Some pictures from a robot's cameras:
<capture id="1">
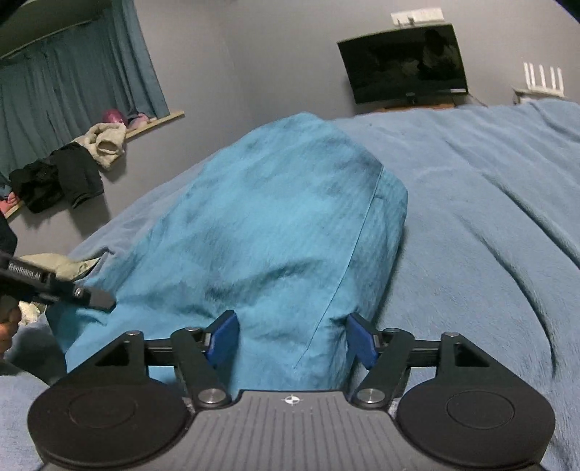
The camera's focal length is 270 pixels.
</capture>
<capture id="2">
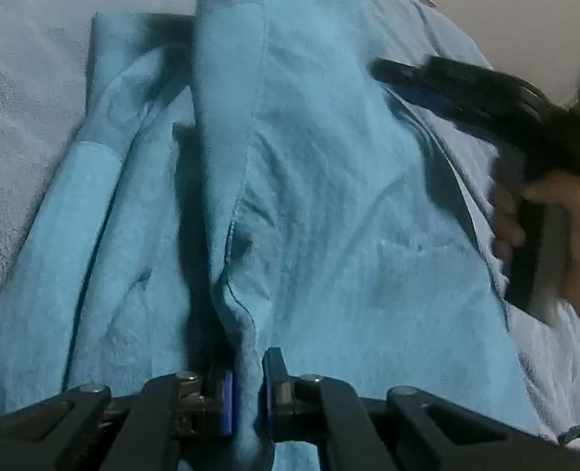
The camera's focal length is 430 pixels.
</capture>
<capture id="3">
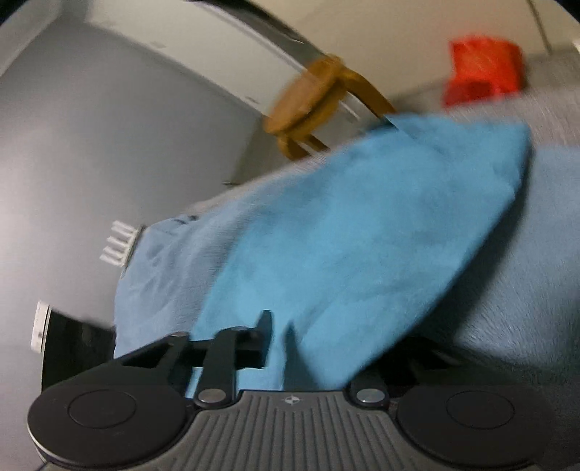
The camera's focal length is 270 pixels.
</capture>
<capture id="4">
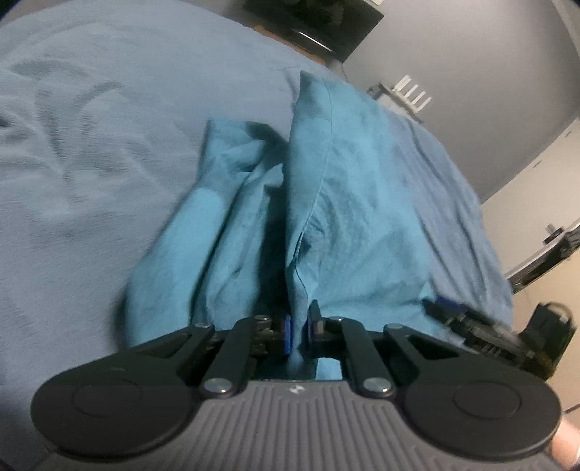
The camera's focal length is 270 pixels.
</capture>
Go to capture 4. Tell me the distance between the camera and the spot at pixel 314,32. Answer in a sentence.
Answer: The distance from the camera to the spot at pixel 314,32 comes out to 1.4 meters.
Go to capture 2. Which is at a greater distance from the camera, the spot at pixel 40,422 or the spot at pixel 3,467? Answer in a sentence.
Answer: From the camera's viewpoint, the farther of the spot at pixel 40,422 and the spot at pixel 3,467 is the spot at pixel 40,422.
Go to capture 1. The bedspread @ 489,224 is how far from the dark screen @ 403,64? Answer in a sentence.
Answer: The real-world distance between the dark screen @ 403,64 and the bedspread @ 489,224 is approximately 1.7 meters.
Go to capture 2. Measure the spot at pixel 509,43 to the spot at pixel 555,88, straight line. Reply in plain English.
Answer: Straight-line distance, the spot at pixel 509,43 to the spot at pixel 555,88: 0.6 meters.
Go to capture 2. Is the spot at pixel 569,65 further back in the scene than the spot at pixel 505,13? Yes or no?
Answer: Yes.
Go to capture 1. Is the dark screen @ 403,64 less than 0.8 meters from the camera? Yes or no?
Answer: No.
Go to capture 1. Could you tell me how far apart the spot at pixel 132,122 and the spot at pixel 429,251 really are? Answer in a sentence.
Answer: The straight-line distance between the spot at pixel 132,122 and the spot at pixel 429,251 is 2.2 meters.
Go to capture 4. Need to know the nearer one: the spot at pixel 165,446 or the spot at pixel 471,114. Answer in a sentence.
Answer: Looking at the spot at pixel 165,446 and the spot at pixel 471,114, what sits nearer the lens is the spot at pixel 165,446.
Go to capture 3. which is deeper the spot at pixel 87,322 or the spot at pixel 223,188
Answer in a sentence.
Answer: Of the pair the spot at pixel 87,322 and the spot at pixel 223,188, the one farther out is the spot at pixel 223,188.
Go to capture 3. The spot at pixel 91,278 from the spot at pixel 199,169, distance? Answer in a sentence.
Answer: The spot at pixel 91,278 and the spot at pixel 199,169 are 1.2 meters apart.
